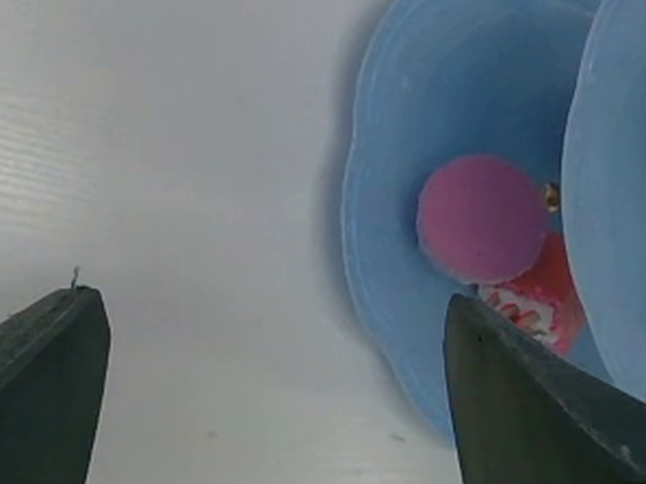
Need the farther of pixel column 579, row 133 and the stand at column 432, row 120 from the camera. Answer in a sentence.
Of pixel column 579, row 133 and the stand at column 432, row 120, the more distant from the viewpoint is the stand at column 432, row 120.

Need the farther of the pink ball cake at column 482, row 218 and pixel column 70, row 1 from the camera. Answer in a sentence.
Of the pink ball cake at column 482, row 218 and pixel column 70, row 1, the more distant from the viewpoint is the pink ball cake at column 482, row 218.

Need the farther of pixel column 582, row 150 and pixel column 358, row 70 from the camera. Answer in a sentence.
Of pixel column 582, row 150 and pixel column 358, row 70, the more distant from the viewpoint is pixel column 358, row 70.

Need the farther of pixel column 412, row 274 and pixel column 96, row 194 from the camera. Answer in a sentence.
Of pixel column 412, row 274 and pixel column 96, row 194, the more distant from the viewpoint is pixel column 412, row 274.

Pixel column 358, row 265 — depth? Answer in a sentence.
From where the picture was taken, pixel column 358, row 265 is about 363 millimetres away.

